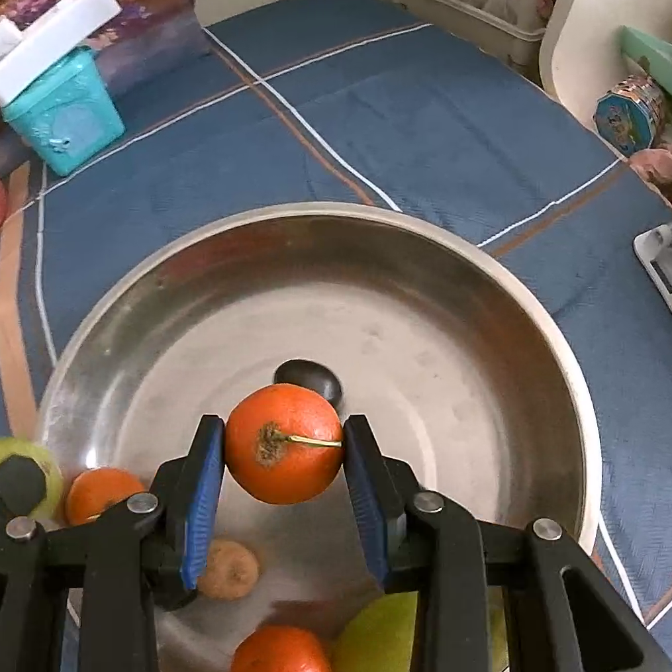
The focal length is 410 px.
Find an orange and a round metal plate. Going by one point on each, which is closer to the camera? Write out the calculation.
Orange: pixel (275, 469), depth ≈ 10.5 cm
Round metal plate: pixel (467, 383), depth ≈ 15.9 cm
Comparison: 10.5 < 15.9
Closer to the camera: orange
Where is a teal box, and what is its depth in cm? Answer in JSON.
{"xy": [66, 114], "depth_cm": 24.7}
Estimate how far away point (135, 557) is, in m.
0.060
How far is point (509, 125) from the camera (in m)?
0.219
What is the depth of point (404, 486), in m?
0.084
